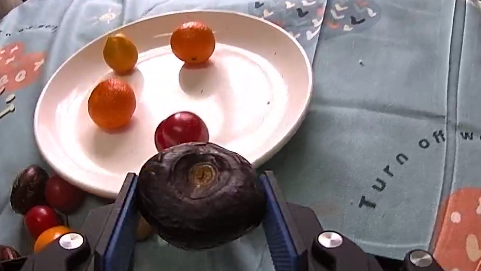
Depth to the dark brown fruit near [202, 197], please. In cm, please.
10.1 centimeters.
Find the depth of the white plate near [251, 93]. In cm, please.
About 28.5 centimeters from the camera.
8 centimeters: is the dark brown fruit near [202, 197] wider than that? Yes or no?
no
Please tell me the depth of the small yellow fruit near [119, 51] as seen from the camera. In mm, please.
It's 321 millimeters away.
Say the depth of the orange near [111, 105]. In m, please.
0.258 meters, roughly.
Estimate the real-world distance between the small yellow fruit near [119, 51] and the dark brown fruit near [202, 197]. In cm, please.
Best guess: 25.1 centimeters.
